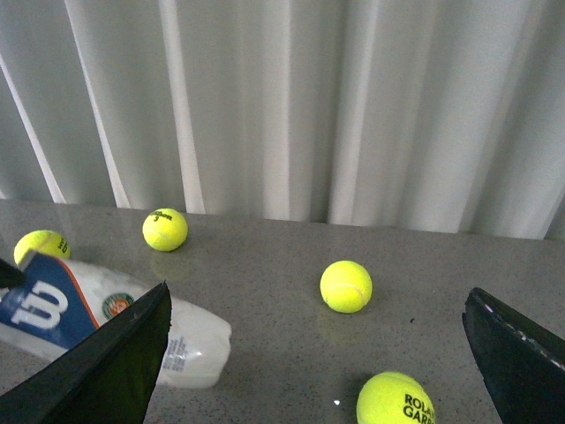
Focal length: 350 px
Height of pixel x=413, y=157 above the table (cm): 13.1
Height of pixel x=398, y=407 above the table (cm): 6.6
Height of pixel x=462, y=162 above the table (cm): 13.6
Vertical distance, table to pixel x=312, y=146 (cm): 14.6
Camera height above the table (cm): 34.4
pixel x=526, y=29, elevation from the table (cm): 33.2
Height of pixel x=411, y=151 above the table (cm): 14.3
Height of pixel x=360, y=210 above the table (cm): 3.1
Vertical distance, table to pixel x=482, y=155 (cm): 14.4
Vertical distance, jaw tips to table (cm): 27.4
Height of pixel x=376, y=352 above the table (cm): 0.0
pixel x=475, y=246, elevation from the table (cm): 0.0
